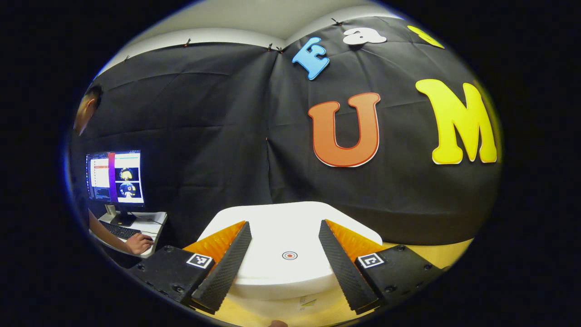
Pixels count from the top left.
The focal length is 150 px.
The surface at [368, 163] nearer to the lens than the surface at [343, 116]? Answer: yes
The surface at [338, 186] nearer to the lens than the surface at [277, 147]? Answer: yes
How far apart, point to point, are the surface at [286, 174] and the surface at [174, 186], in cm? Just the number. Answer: 66.4
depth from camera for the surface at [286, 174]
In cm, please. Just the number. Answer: 73.8
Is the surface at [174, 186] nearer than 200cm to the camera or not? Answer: yes
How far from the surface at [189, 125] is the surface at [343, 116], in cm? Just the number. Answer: 77.2
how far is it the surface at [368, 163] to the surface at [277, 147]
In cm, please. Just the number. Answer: 47.3
